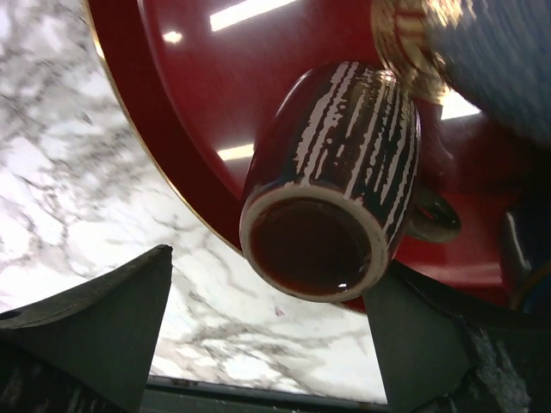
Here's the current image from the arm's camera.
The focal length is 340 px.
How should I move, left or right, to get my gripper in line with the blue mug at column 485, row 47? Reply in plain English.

Right, as far as I can tell.

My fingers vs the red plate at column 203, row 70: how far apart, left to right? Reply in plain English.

Something like 2.9cm left.

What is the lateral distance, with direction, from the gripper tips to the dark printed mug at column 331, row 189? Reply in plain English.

Close to 2.0cm right.

